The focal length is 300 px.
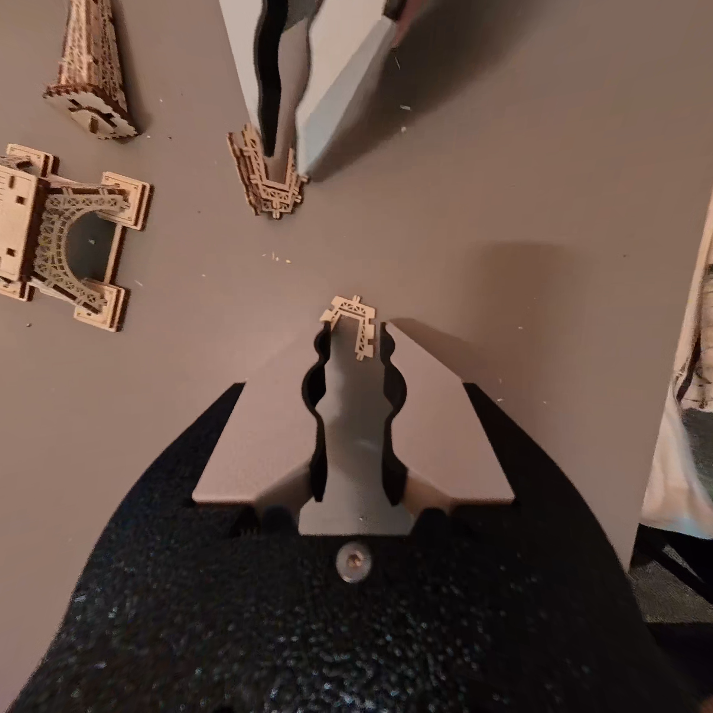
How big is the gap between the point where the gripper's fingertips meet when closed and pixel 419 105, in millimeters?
113

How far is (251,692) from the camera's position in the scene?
0.038m

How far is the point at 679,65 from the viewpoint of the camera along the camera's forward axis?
134mm

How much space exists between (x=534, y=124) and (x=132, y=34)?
212mm

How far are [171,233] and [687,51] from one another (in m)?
0.261

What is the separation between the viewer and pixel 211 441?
76 mm

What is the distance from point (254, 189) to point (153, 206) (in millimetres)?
68

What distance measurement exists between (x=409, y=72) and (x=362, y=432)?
0.182 m

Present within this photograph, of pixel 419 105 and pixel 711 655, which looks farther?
pixel 711 655

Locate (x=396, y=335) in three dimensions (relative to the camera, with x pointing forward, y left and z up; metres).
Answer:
(0.121, -0.016, 0.008)

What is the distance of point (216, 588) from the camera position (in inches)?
1.84

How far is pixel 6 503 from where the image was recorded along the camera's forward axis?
0.621 feet

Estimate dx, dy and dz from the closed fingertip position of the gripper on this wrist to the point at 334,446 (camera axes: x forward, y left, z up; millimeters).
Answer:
(13, 12, -64)

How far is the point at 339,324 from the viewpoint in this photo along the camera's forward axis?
0.160m

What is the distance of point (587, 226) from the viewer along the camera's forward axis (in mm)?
144

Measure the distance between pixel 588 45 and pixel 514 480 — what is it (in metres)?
0.198

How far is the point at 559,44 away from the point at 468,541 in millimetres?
211

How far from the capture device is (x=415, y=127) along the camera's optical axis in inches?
5.83

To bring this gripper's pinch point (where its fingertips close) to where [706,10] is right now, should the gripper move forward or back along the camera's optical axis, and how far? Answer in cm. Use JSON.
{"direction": "back", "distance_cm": 2.1}

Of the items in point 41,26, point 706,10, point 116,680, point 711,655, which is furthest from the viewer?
point 711,655

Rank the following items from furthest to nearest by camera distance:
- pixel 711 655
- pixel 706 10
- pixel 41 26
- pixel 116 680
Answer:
pixel 711 655 → pixel 41 26 → pixel 706 10 → pixel 116 680

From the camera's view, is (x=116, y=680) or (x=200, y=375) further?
(x=200, y=375)

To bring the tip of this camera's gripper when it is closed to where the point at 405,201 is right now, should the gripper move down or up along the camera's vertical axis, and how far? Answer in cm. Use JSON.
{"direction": "up", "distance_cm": 6.4}

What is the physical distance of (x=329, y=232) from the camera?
15.6 cm

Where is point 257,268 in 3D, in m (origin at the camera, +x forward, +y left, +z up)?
(0.162, 0.054, 0.048)

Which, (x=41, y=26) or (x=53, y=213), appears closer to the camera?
(x=53, y=213)

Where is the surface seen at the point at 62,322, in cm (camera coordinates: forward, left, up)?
(17.5, 17.2, 2.0)
